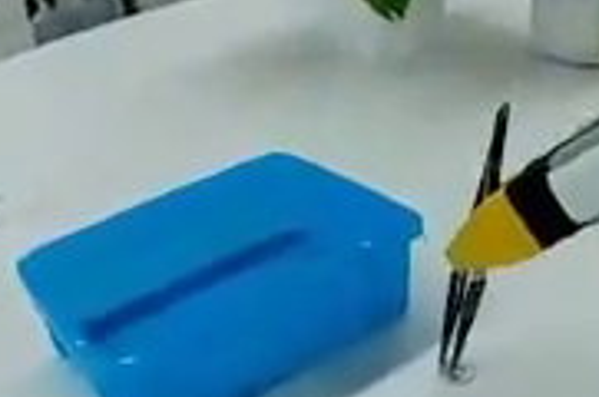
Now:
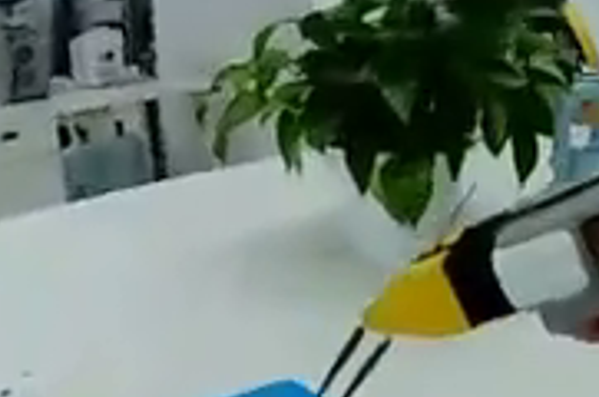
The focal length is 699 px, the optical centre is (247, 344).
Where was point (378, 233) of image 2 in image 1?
[364, 30]
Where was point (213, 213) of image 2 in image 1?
[187, 34]
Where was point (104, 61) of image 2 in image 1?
out of view
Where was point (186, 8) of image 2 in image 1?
out of view
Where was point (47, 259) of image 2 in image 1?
[18, 97]
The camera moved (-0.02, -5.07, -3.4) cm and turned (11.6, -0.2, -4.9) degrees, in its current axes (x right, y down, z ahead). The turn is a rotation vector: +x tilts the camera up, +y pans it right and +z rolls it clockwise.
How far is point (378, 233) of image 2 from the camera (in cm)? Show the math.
In image 1: (364, 30)
Lens distortion: too large to triangulate
Estimated depth ≈ 75.8 cm
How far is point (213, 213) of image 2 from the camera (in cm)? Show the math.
In image 1: (187, 34)
Lens distortion: too large to triangulate
Estimated depth ≈ 97.8 cm
